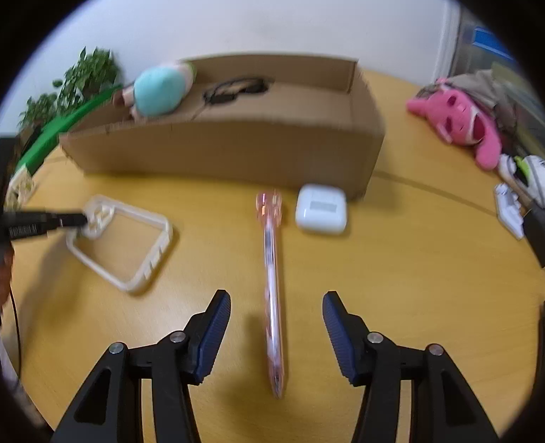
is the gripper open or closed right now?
it's open

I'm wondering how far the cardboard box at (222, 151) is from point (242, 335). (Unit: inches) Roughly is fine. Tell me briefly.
Looks like 6 inches.

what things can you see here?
there's a cardboard box with a blue plush and something black in it, a pink plush, a long thin stick-like thing, a small white block-shaped thing, a white rectangular frame-like thing, a green plant and some clutter off to the right.

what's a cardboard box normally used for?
it's for storing, packing or carrying things.

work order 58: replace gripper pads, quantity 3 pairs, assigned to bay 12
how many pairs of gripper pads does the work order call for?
3 pairs

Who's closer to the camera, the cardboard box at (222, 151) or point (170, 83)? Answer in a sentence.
The cardboard box at (222, 151) is nearer.

